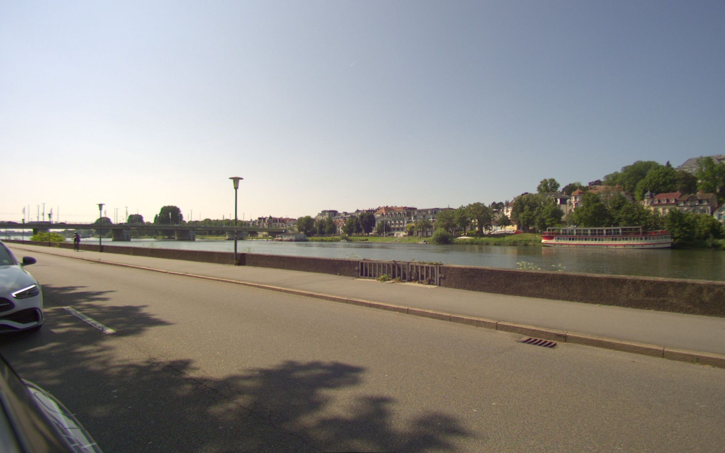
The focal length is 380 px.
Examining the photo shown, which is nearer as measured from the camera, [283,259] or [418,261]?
[418,261]

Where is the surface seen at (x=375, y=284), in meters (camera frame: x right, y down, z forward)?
(0.53, 1.68, 10.92)

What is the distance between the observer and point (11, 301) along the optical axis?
5.40 metres

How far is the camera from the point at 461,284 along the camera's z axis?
9.89 metres

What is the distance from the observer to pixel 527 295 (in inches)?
346

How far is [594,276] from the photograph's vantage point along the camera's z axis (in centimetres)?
788

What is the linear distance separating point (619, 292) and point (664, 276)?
2.67 ft

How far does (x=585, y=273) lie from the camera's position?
26.4 feet

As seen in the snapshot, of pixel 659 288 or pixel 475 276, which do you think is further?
pixel 475 276

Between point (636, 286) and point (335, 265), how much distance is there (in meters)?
8.41

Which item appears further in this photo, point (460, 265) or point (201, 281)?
point (201, 281)

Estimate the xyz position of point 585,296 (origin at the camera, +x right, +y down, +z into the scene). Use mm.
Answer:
(4855, 1464, 8013)

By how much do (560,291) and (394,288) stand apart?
13.3 feet

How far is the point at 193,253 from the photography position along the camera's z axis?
2030cm

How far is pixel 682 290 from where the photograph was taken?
6.93 m

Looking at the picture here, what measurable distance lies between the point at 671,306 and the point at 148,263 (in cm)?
2124

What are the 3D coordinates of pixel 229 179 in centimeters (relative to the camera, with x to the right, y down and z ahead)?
(-591, -206, 1740)

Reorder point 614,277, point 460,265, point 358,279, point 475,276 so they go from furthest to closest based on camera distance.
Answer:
point 358,279, point 460,265, point 475,276, point 614,277

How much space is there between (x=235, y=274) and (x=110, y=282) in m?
3.90

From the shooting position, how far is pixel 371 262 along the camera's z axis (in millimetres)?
11994

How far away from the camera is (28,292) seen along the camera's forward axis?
19.0 feet

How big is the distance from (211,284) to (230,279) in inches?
31.1

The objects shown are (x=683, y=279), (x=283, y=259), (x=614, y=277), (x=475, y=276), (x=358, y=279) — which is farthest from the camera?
(x=283, y=259)
